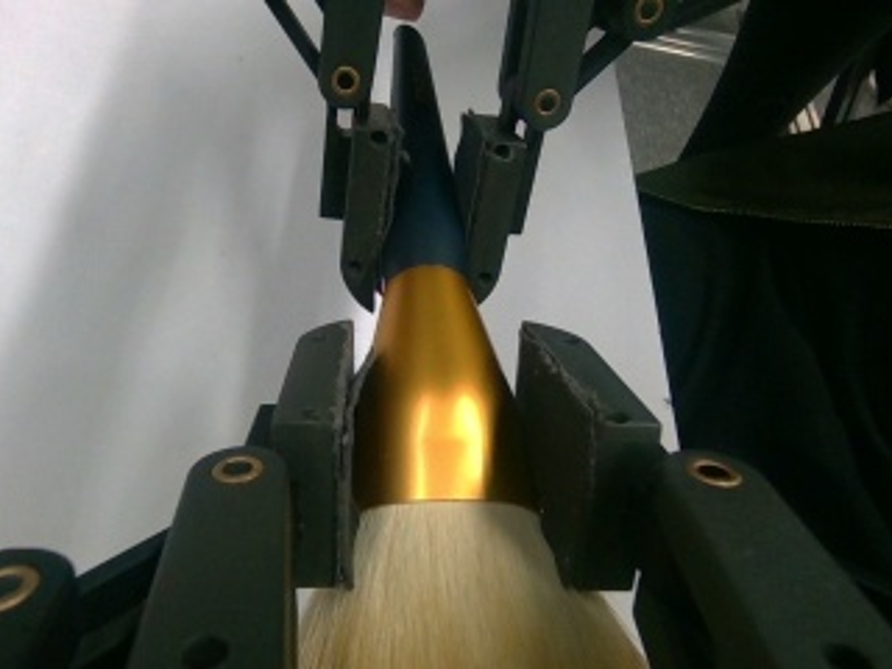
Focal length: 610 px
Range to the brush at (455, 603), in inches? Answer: about 2.5 inches
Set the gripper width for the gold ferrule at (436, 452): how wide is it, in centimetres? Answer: about 2.0 centimetres
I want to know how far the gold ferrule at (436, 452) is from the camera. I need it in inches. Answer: about 3.0 inches
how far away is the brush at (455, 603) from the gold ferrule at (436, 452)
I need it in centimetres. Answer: about 1.9 centimetres
